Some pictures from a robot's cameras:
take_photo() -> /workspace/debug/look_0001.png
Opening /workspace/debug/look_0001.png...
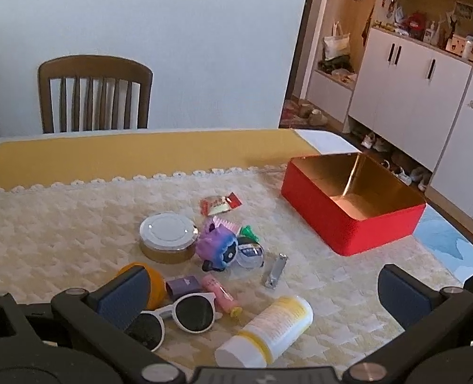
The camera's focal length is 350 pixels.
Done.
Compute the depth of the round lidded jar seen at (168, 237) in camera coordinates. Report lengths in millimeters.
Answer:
434
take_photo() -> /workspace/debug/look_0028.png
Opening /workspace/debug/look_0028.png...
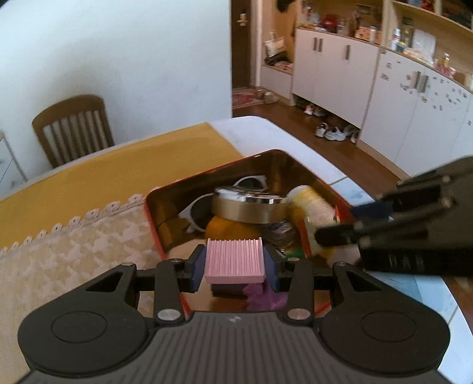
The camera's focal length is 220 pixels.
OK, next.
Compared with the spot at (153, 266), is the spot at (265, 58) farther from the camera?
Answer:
yes
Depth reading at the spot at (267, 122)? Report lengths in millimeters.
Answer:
470
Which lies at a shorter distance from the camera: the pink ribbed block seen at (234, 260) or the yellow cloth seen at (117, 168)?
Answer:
pink ribbed block
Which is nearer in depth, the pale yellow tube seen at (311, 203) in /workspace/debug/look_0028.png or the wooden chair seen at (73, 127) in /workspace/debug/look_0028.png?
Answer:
pale yellow tube
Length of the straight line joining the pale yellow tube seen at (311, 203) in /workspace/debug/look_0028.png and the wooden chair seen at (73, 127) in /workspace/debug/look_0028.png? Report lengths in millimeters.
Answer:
1069
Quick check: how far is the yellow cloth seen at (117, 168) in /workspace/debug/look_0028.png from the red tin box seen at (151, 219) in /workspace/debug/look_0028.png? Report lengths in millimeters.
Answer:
215
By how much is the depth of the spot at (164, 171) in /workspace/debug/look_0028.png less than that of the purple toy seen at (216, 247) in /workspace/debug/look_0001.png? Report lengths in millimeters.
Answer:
65
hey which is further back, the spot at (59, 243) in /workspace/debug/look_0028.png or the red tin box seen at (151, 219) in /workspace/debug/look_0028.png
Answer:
spot at (59, 243) in /workspace/debug/look_0028.png
